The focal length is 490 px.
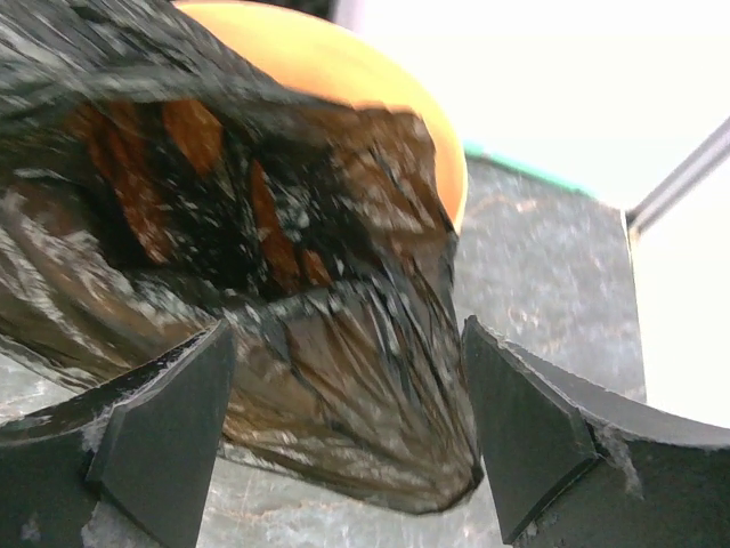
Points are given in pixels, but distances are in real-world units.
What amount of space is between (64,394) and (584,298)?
1.748 feet

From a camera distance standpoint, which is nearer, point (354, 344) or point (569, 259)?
point (354, 344)

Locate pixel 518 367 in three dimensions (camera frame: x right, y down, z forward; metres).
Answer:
(0.032, 0.020, 0.105)

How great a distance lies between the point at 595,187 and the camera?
0.678 meters

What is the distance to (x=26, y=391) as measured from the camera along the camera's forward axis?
38.7 centimetres

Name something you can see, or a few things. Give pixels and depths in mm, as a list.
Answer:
- bag [159, 207]: 298 mm

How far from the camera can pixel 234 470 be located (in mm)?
390

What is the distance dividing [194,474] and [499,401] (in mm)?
72

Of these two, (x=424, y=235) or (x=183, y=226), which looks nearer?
(x=424, y=235)

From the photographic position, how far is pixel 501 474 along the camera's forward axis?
114mm

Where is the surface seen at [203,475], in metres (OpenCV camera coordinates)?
(-0.039, 0.048, 0.116)

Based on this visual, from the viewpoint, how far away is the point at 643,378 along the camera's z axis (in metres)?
0.530

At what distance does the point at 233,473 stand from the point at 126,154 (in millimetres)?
255

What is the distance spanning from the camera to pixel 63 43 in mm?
174

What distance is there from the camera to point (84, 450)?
6.6 cm

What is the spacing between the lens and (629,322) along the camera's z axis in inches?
22.39

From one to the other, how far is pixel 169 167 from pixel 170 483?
0.810ft

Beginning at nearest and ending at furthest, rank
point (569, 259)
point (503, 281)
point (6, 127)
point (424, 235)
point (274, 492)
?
1. point (6, 127)
2. point (424, 235)
3. point (274, 492)
4. point (503, 281)
5. point (569, 259)
